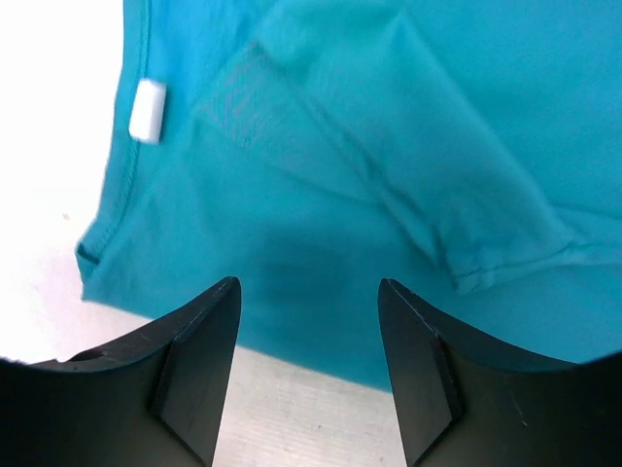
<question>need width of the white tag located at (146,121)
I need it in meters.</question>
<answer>The white tag located at (146,121): about 0.013 meters.</answer>
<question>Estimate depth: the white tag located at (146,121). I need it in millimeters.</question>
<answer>Approximately 177 millimeters.</answer>
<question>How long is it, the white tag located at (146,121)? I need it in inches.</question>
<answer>Somewhere around 1.1 inches.</answer>
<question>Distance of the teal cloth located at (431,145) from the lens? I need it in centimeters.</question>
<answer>16.1 centimeters from the camera.</answer>
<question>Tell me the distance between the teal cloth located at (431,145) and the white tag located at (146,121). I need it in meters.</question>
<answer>Approximately 0.129 meters.</answer>
